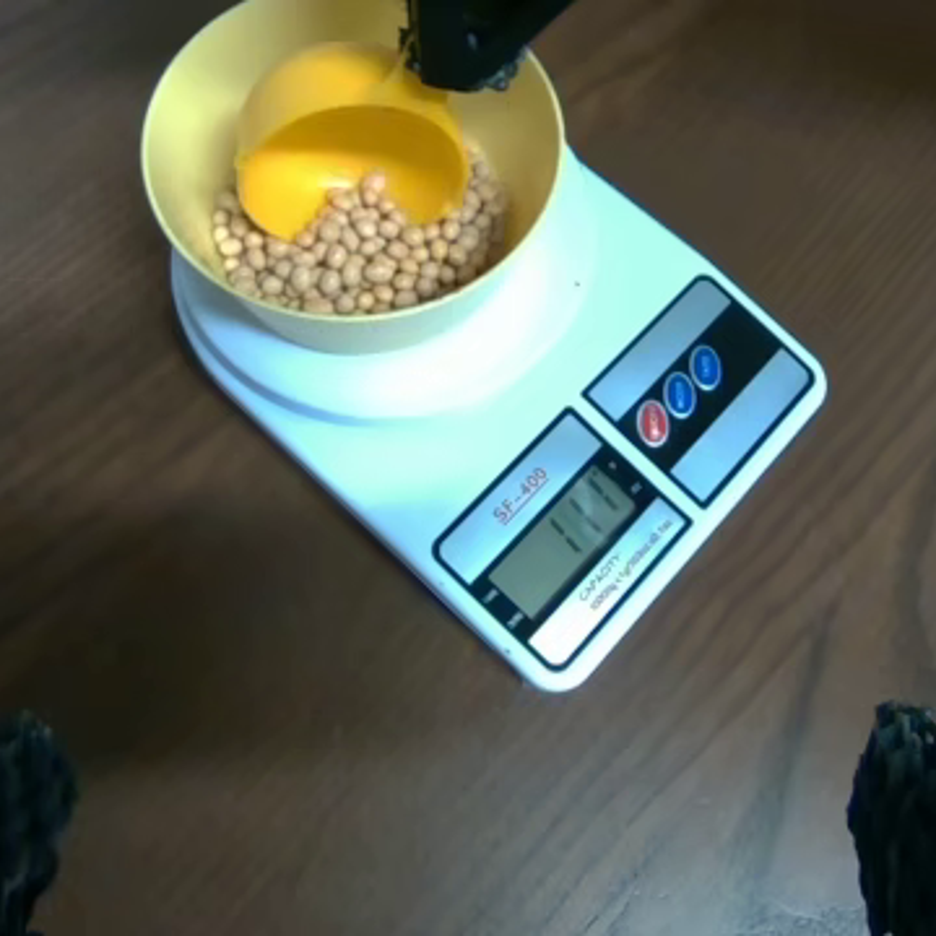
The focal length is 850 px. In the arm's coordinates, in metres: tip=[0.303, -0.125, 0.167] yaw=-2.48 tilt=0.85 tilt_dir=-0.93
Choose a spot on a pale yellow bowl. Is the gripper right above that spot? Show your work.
Pale yellow bowl: at (490, 120)
Spot straight below the gripper: (448, 797)
Error right in the picture ~ 0.009 m
Error up in the picture ~ 0.201 m
Picture right, in the arm's axes = (cos(yaw), sin(yaw)) = (cos(-2.48), sin(-2.48)) = (-0.789, -0.614)
Picture up, in the arm's axes = (-sin(yaw), cos(yaw)) = (0.614, -0.789)
Move = error right * picture right + error up * picture up = 0.009 * (-0.789, -0.614) + 0.201 * (0.614, -0.789) = (0.116, -0.164) m
Target = tip + move = (0.303, -0.125) + (0.116, -0.164) = (0.419, -0.289) m
Distance to move = sqrt(0.116**2 + (-0.164)**2) = 0.201 m
Lined up (within 0.02 m)? 0.201 >= 0.02, so no
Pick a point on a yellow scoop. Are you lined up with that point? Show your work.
Yellow scoop: at (344, 118)
Spot straight below the gripper: (448, 797)
Error right in the picture ~ -0.033 m
Error up in the picture ~ 0.175 m
Picture right, in the arm's axes = (cos(yaw), sin(yaw)) = (cos(-2.48), sin(-2.48)) = (-0.789, -0.614)
Picture up, in the arm's axes = (-sin(yaw), cos(yaw)) = (0.614, -0.789)
Move = error right * picture right + error up * picture up = -0.033 * (-0.789, -0.614) + 0.175 * (0.614, -0.789) = (0.133, -0.118) m
Target = tip + move = (0.303, -0.125) + (0.133, -0.118) = (0.436, -0.243) m
Distance to move = sqrt(0.133**2 + (-0.118)**2) = 0.178 m
Lined up (within 0.02 m)? 0.178 >= 0.02, so no
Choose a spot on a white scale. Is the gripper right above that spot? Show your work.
White scale: at (542, 445)
Spot straight below the gripper: (448, 797)
Error right in the picture ~ 0.029 m
Error up in the picture ~ 0.107 m
Picture right, in the arm's axes = (cos(yaw), sin(yaw)) = (cos(-2.48), sin(-2.48)) = (-0.789, -0.614)
Picture up, in the arm's axes = (-sin(yaw), cos(yaw)) = (0.614, -0.789)
Move = error right * picture right + error up * picture up = 0.029 * (-0.789, -0.614) + 0.107 * (0.614, -0.789) = (0.043, -0.102) m
Target = tip + move = (0.303, -0.125) + (0.043, -0.102) = (0.346, -0.227) m
Distance to move = sqrt(0.043**2 + (-0.102)**2) = 0.111 m
Lined up (within 0.02 m)? 0.111 >= 0.02, so no
